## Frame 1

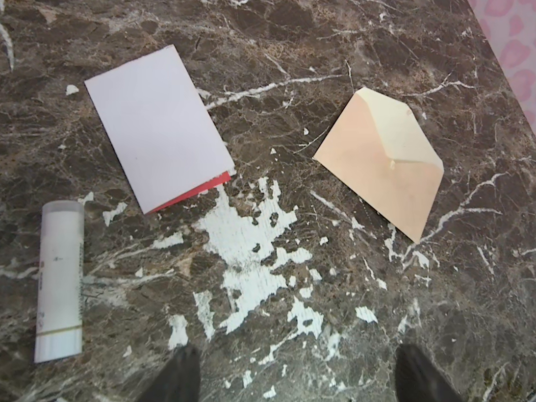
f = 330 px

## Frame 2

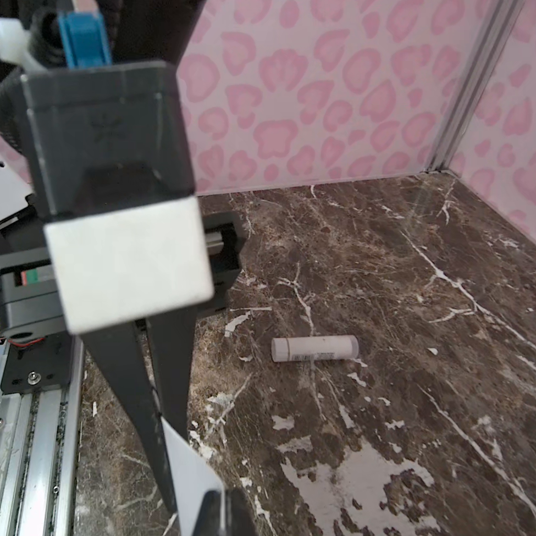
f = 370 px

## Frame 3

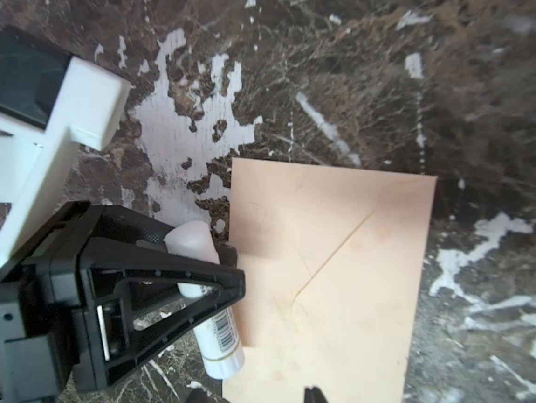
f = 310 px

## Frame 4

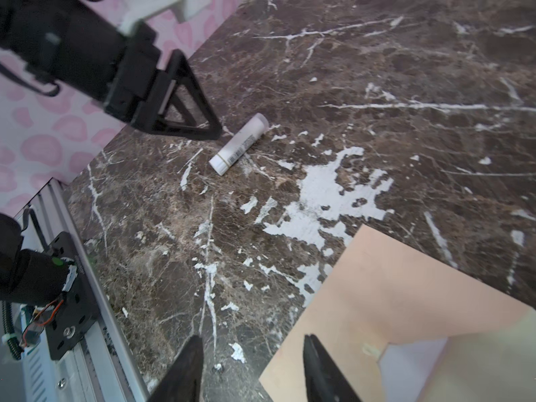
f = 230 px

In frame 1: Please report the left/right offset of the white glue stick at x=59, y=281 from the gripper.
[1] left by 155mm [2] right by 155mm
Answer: 1
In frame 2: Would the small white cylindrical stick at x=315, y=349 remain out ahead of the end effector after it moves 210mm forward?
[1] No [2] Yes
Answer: 2
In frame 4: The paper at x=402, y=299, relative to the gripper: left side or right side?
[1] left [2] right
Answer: 2
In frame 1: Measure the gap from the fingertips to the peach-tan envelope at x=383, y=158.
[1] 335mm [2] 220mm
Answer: 1
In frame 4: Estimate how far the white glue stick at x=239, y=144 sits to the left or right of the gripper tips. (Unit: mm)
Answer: left by 12mm
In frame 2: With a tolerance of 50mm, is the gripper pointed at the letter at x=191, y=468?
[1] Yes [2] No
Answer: 1
